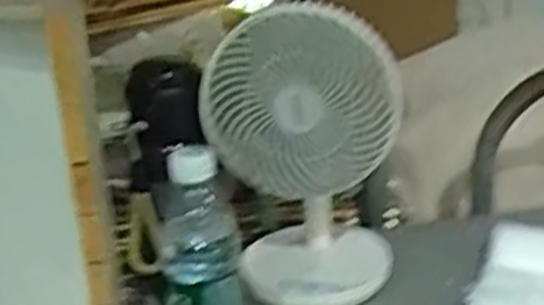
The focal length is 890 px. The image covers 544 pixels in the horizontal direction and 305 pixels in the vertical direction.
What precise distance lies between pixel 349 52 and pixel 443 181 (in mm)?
568

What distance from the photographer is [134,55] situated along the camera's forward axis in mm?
811

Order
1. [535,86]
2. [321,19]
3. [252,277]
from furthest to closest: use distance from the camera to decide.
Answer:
1. [535,86]
2. [252,277]
3. [321,19]

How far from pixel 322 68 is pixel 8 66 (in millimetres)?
239

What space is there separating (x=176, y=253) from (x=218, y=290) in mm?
47

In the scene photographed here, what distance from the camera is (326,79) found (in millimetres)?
708

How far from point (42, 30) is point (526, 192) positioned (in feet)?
2.155

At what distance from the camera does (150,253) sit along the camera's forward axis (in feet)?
2.551

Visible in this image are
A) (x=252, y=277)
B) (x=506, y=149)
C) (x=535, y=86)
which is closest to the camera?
(x=252, y=277)

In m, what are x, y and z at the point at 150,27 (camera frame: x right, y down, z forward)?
(-0.106, -0.109, 0.787)

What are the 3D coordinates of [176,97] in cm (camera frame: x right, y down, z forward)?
(-8.0, -4.6, 75.2)

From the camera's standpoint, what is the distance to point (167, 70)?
738 mm

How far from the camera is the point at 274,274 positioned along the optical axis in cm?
80.6

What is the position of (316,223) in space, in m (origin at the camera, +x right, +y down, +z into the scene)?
(0.043, 0.068, 0.850)

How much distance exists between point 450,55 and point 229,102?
56.8cm

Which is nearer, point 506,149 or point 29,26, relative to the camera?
point 29,26

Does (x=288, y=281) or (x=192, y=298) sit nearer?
(x=192, y=298)

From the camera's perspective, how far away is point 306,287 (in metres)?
0.769

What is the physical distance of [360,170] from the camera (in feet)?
2.430

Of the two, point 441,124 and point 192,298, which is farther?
point 441,124

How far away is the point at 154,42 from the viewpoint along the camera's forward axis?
0.788 metres

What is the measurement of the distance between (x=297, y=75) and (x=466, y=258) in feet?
0.858

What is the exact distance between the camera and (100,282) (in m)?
0.685
